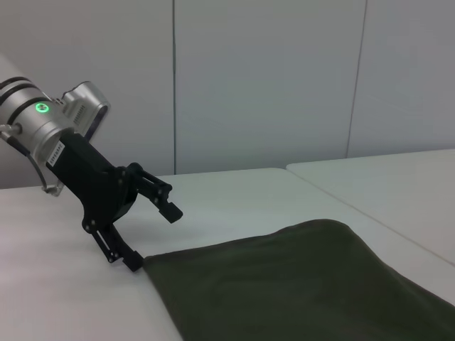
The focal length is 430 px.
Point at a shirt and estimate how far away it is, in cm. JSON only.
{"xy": [298, 284], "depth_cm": 43.2}
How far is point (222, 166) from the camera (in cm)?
88.0
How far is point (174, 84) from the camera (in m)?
0.793
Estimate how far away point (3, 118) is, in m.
0.433
